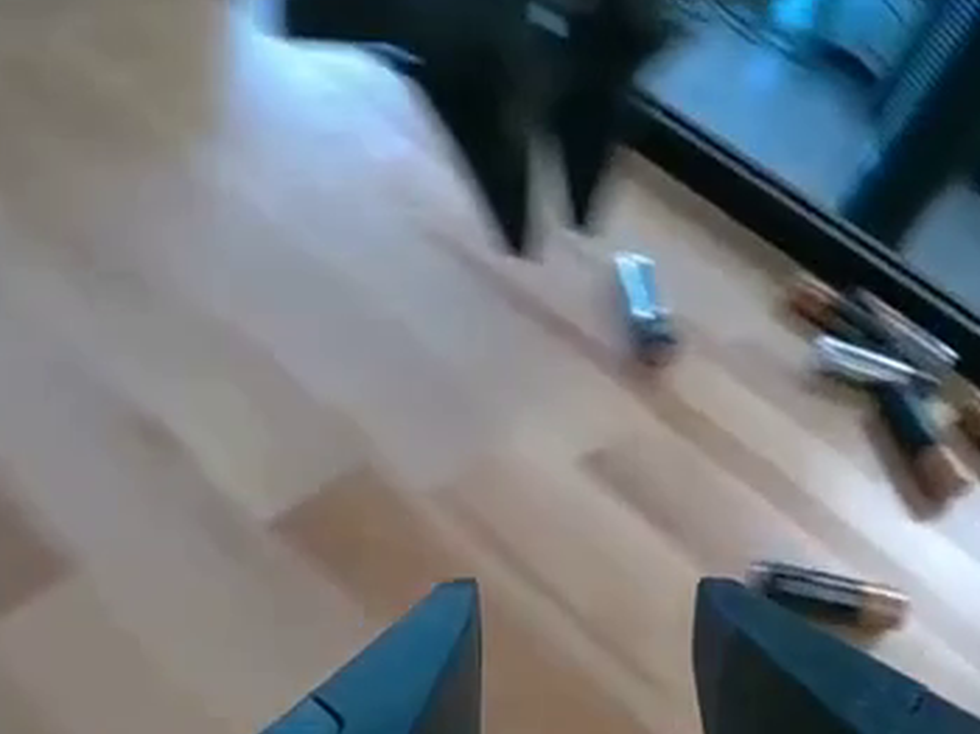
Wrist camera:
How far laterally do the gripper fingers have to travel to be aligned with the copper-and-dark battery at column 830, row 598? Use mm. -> Should be 87 mm right.
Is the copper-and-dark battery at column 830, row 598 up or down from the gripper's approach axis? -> You'd move down.
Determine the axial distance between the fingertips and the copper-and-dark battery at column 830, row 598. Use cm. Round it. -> The copper-and-dark battery at column 830, row 598: 15 cm.
